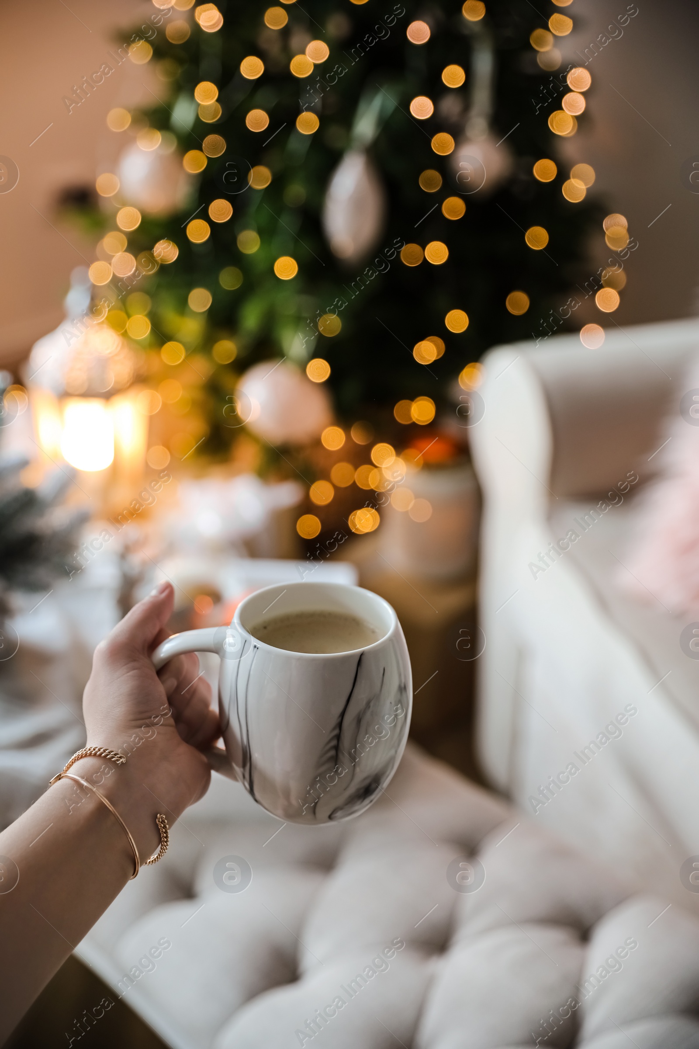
- Need depth of the gold chain bracelet at 110,806 from the camera. Measure in mm. Digits only.
= 472
- Please report the distance between the lens and the thin gold bangle at 113,813. Measure in mm. Digits only.
= 473
- Depth reading at the marble ceramic mug at 308,704? Measure in mm. Digits only.
= 438
- teleop here, will the marble ceramic mug at 308,704 fit between the pads at 200 mm open? Answer yes or no.
= yes
